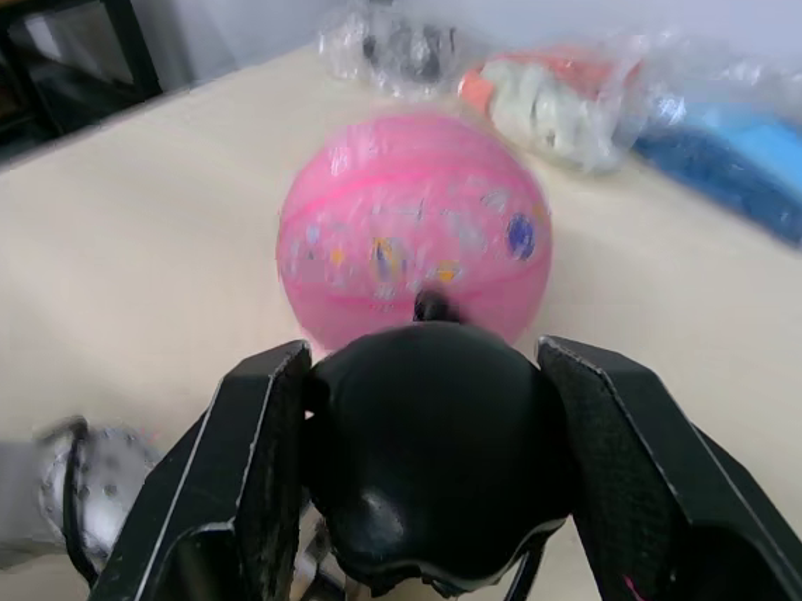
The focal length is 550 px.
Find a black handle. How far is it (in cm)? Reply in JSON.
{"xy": [431, 452], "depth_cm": 7.6}
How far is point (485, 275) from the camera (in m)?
0.306
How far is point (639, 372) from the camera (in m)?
0.073
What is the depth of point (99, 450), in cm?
26.4
